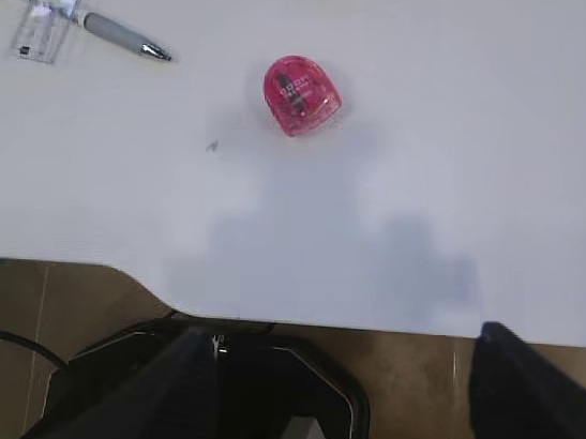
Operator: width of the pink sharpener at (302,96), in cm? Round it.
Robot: 4 centimeters
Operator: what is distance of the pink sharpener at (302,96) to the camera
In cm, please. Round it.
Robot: 29 centimeters
